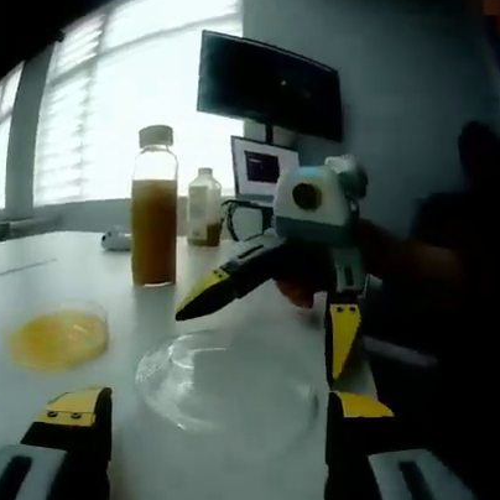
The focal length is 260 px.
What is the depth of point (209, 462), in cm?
10.8
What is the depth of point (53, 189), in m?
1.70
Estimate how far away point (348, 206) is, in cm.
18.8
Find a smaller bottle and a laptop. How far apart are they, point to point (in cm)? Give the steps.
Smaller bottle: pixel (204, 207), depth ≈ 69.2 cm
Laptop: pixel (261, 170), depth ≈ 92.5 cm
Difference across the image ≈ 30.9 cm
Depth difference = 92.5 - 69.2 = 23.3 cm
Distance = √(difference across the image² + depth difference²) = √(30.9² + 23.3²) = 38.7 cm
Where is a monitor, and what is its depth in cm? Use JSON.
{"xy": [269, 83], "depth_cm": 75.1}
